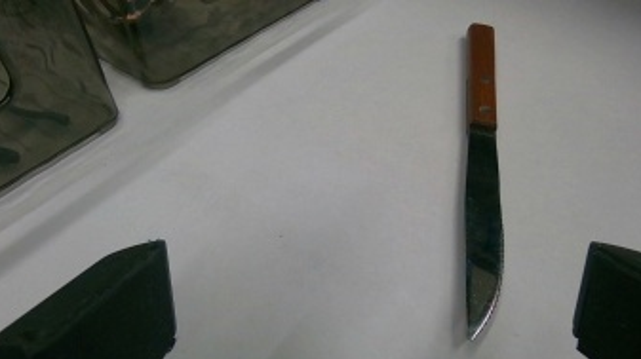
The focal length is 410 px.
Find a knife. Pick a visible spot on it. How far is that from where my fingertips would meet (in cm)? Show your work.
Where the fingertips would meet: pixel (374, 251), depth ~ 11.2 cm
Knife: pixel (484, 190), depth ~ 16.8 cm
Forward = object depth - fingertip depth = 16.8 - 11.2 = 5.6 cm
Right of the fingertips ~ 5.0 cm
Down from the fingertips ~ -2.1 cm
Straight-line distance = sqrt(forward**2 + right**2 + down**2) = sqrt(5.6**2 + 5.0**2 + (-2.1)**2) = 7.8 cm
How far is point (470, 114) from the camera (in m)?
0.196
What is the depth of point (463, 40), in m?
0.254
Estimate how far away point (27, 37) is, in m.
0.137
